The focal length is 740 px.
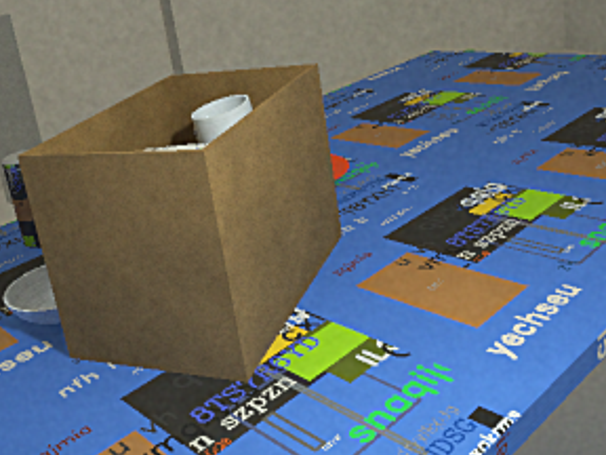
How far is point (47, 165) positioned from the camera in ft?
2.160

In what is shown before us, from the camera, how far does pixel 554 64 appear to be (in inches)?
61.12

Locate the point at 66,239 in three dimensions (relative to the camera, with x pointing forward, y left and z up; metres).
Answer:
(0.689, 0.226, -0.012)

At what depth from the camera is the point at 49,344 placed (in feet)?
2.577

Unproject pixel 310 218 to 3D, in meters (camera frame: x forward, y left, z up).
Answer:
(0.831, -0.006, 0.011)

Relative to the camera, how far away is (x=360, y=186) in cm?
107.9

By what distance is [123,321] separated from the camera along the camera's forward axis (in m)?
0.708

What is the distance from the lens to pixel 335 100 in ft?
5.061

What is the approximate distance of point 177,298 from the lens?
2.203ft

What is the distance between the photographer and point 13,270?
96.9 cm

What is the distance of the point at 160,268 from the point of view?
0.664 metres
